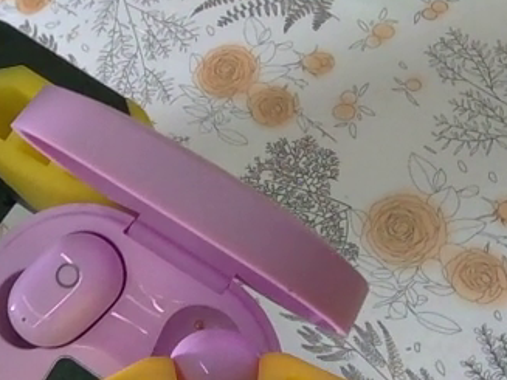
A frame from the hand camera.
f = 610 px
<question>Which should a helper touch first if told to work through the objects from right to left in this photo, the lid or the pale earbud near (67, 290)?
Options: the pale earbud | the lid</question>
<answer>the lid</answer>
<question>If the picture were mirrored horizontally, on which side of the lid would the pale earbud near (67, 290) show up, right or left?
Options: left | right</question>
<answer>right</answer>
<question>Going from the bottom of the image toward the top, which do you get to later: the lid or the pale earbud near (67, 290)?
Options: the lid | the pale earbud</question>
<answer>the lid</answer>
